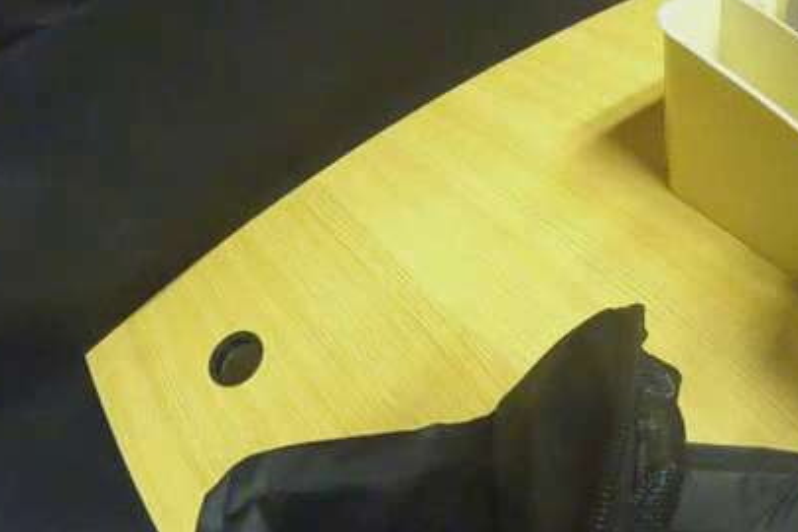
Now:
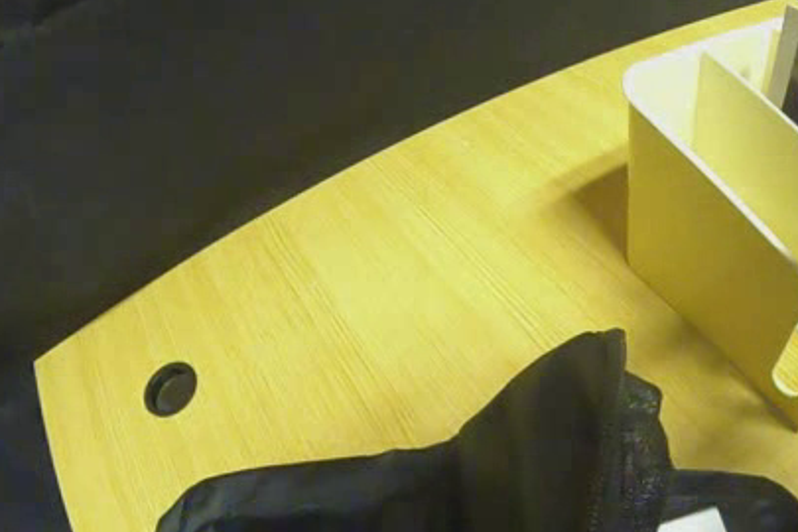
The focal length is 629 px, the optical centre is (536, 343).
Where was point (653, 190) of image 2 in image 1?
[691, 117]
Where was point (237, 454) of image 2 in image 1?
[313, 411]
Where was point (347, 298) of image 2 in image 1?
[406, 249]
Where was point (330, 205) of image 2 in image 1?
[372, 167]
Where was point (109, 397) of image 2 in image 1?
[171, 374]
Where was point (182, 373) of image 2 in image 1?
[245, 341]
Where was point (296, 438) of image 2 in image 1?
[376, 386]
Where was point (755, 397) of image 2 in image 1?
out of view
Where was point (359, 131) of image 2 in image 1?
[393, 93]
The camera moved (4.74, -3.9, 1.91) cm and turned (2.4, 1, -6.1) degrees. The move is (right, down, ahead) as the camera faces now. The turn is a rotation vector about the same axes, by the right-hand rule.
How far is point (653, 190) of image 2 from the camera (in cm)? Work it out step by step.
Same point in image 1: (691, 117)
Lens distortion: too large to triangulate
Depth ≈ 41.5 cm
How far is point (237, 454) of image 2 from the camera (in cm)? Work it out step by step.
Same point in image 1: (313, 411)
Lens distortion: too large to triangulate
Depth ≈ 45.2 cm
